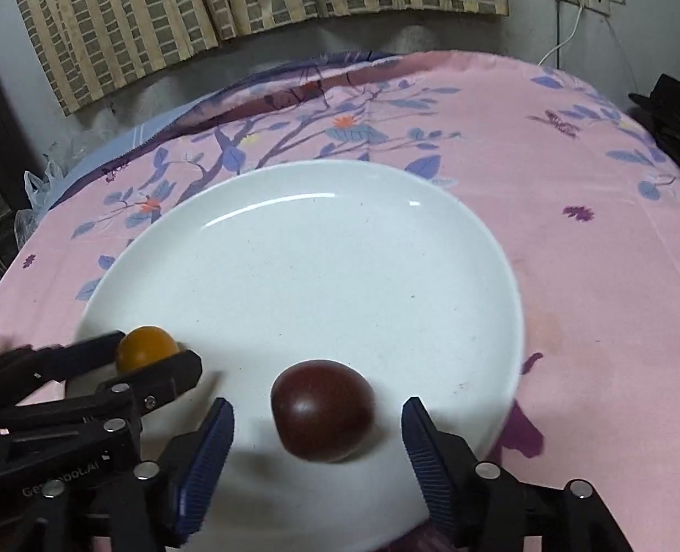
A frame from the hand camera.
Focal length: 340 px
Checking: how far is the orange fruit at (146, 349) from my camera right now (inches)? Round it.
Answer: 6
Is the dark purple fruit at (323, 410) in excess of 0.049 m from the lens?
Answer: yes
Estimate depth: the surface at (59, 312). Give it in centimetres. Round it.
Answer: 24
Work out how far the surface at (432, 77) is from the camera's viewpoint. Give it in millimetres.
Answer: 448
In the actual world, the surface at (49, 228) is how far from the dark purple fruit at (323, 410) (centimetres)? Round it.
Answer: 50
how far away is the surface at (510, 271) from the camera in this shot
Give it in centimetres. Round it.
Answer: 15
